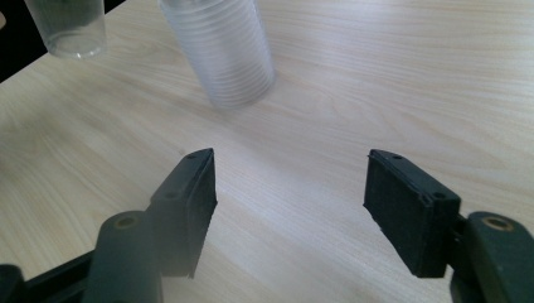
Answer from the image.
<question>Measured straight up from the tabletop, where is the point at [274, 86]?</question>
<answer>Its height is 0.000 m.</answer>
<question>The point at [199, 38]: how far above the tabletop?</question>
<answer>Its height is 0.068 m.</answer>
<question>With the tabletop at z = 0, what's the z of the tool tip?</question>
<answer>The drop is 0.069 m.</answer>
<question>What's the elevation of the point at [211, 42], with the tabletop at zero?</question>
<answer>It's 0.063 m up.</answer>
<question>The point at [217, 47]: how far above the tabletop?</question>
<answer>It's 0.058 m up.</answer>
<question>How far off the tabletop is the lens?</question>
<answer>The camera is at 0.161 m.</answer>
